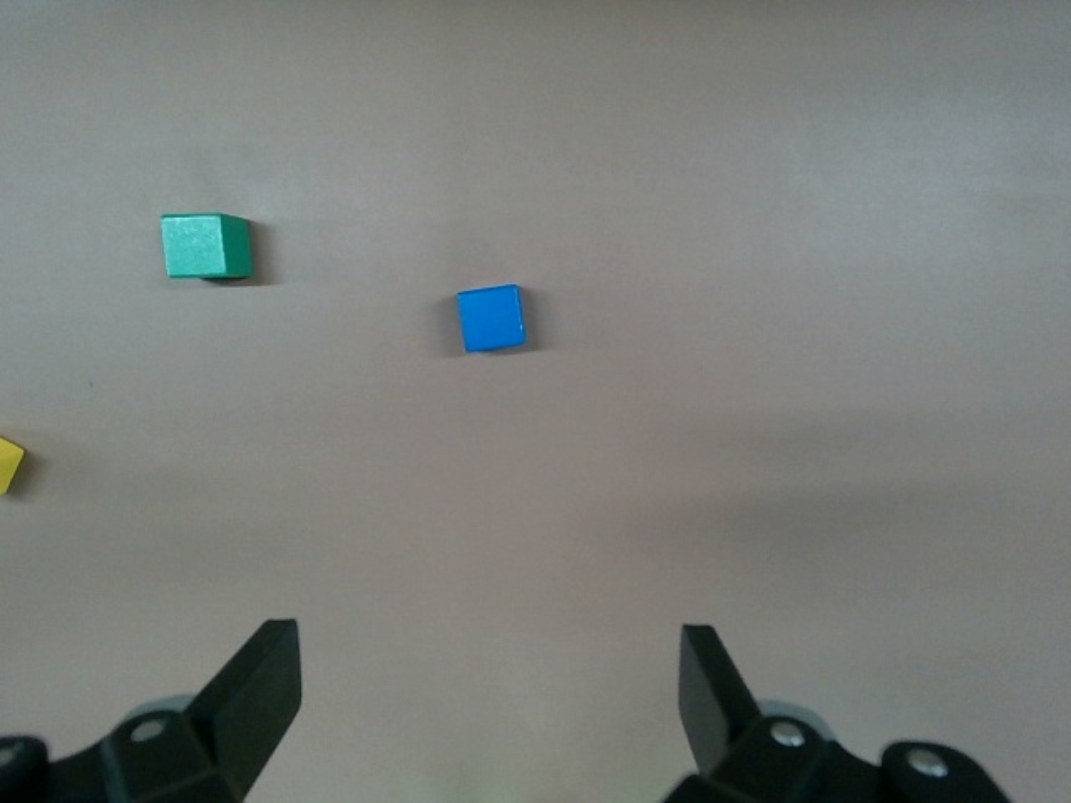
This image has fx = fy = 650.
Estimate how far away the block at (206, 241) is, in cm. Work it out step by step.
Actual size ~ 5.0 cm
Edge pixels: (206, 214), (206, 278)
Size in the image = 278 - 214 = 64 px
Distance = focal length * actual size / size in the image = 650 * 5.0 / 64 = 50.8 cm
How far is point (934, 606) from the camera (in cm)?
63.0
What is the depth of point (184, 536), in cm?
61.0
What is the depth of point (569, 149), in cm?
55.2
